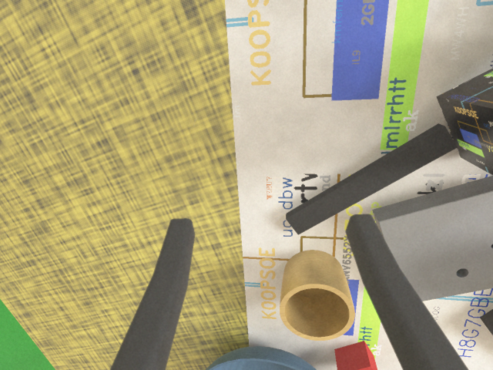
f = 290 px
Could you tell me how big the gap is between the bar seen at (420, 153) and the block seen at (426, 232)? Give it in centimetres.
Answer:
1.9 centimeters
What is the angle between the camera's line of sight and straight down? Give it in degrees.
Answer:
24 degrees
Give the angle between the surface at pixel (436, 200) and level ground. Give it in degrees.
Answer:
90 degrees
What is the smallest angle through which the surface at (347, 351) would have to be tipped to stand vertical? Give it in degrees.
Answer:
0 degrees
